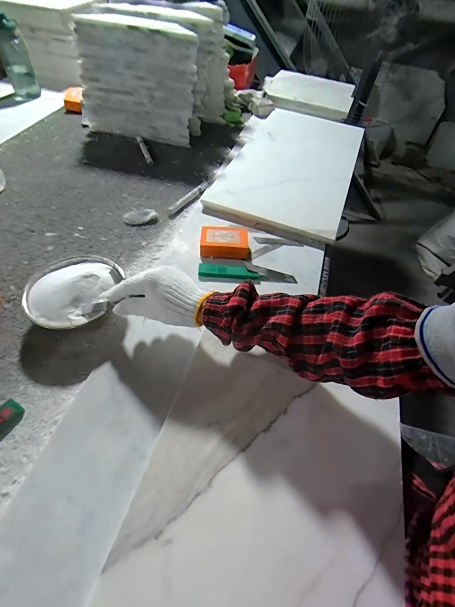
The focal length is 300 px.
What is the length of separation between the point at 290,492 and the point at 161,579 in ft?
0.52

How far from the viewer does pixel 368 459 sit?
0.38 meters

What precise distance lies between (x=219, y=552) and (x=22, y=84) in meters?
1.34

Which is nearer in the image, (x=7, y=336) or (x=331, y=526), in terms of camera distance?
(x=331, y=526)

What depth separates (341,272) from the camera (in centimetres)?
186.4

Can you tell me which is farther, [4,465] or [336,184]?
[336,184]

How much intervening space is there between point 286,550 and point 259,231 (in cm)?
53.6

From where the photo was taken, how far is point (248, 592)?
30.0cm

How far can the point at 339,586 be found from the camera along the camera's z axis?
1.012 feet

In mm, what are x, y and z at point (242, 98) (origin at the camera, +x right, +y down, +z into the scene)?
(52, -724, 1068)

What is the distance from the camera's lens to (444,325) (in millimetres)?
260

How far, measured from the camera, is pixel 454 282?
5.087 ft

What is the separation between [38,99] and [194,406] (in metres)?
1.16

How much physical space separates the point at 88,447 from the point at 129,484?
71 millimetres

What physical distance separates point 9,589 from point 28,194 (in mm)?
701

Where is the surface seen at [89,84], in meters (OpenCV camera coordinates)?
(-0.367, -0.583, 0.803)

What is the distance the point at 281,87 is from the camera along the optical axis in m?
1.16

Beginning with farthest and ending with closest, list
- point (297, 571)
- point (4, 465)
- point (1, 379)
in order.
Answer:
point (1, 379) → point (4, 465) → point (297, 571)

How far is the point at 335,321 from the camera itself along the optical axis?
0.34 m

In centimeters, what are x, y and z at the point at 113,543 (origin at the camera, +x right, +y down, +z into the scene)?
(-11.9, 25.0, 31.4)

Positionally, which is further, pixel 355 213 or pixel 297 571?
pixel 355 213

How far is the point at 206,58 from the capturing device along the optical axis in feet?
2.63

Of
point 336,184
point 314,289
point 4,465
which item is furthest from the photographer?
point 336,184
